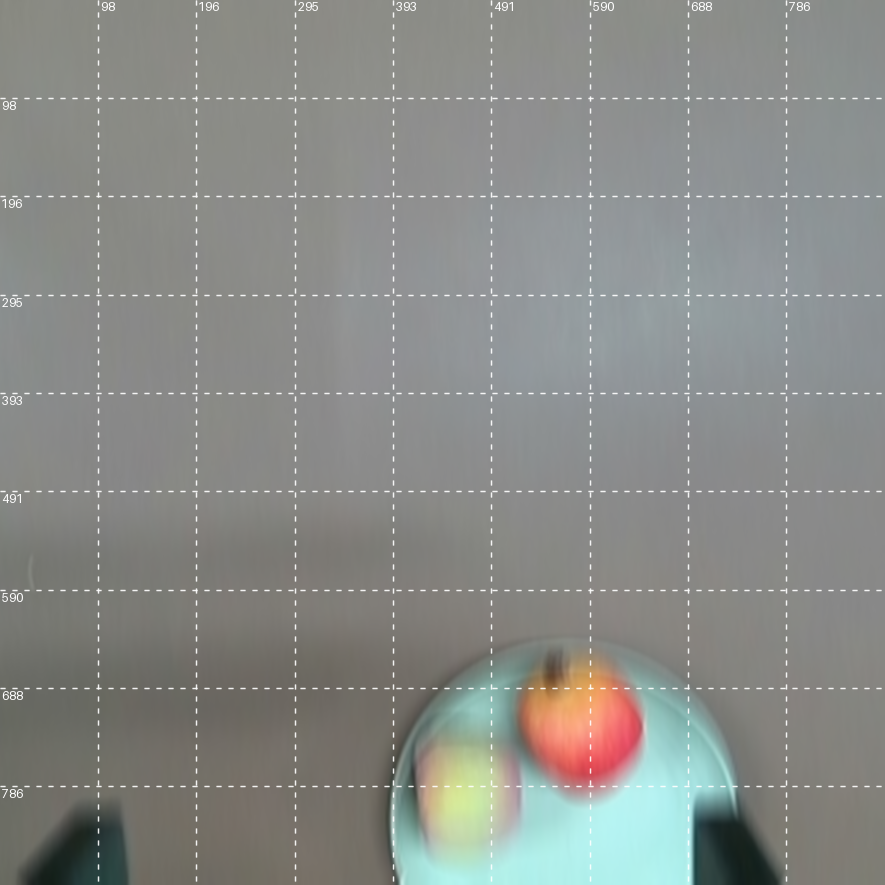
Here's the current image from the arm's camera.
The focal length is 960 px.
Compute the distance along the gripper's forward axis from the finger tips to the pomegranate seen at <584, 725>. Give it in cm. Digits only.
37.9

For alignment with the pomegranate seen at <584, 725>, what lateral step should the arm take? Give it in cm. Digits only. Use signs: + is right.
7.8

